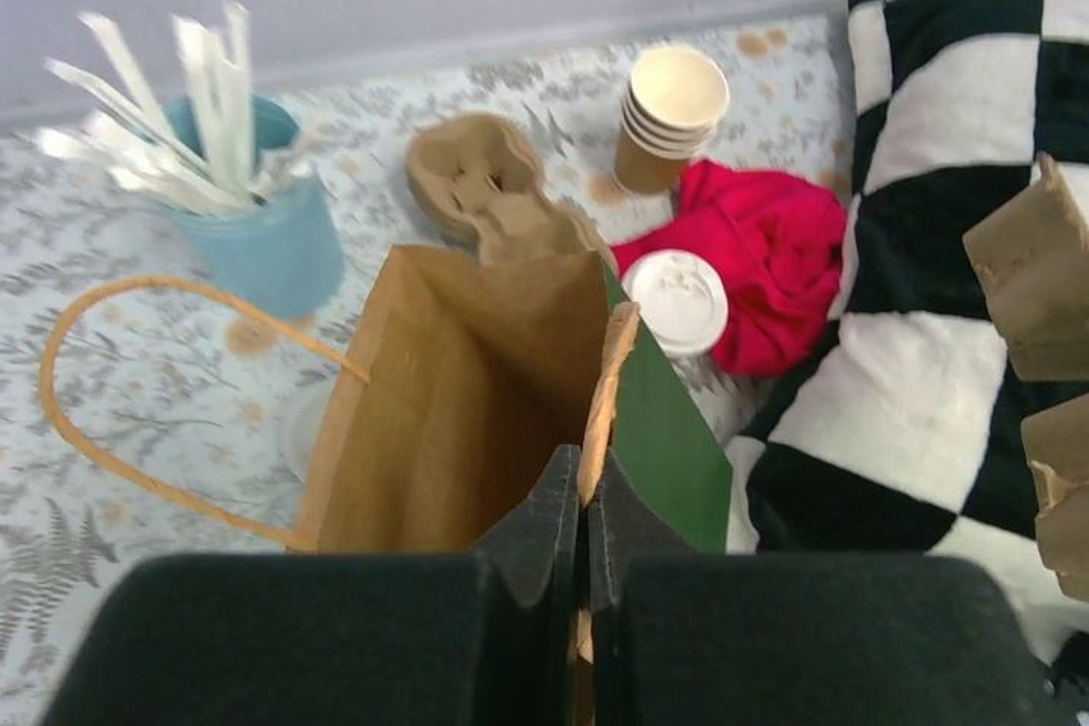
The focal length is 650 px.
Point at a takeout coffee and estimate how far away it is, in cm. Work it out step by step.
Pixel: (677, 303)
Edge pixels: (654, 254), (710, 347)
Size in pixels = √((710 − 654)² + (347 − 254)²) = 109 px
Actual size ≈ 8.8 cm
Distance from the camera = focal length × actual size / size in pixels = 650 × 8.8 / 109 = 52.5 cm
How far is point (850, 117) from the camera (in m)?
0.770
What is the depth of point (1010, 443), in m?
0.463
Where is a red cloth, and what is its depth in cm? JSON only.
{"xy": [771, 256], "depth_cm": 64.4}
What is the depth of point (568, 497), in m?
0.107
